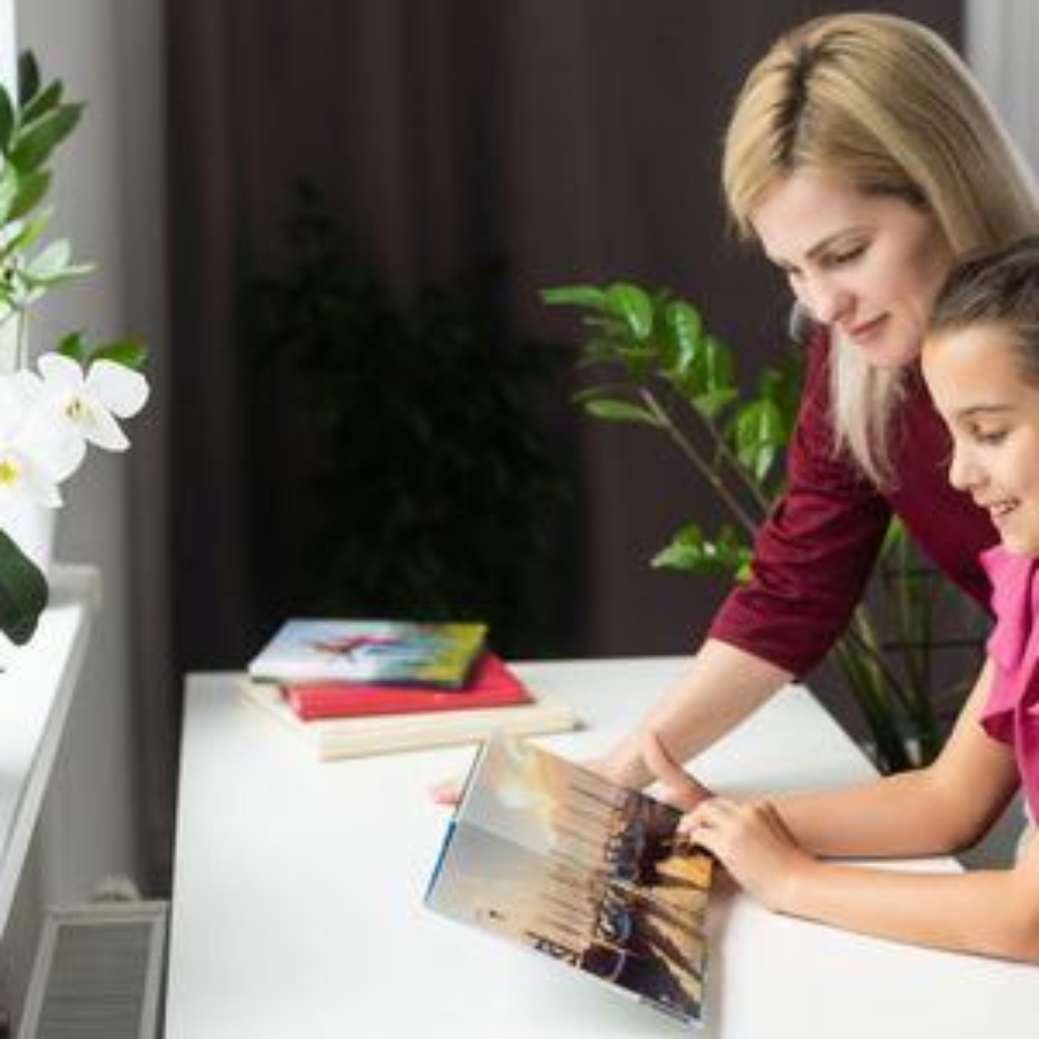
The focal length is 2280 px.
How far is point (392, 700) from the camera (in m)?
2.014
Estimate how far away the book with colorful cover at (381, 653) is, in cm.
210.5
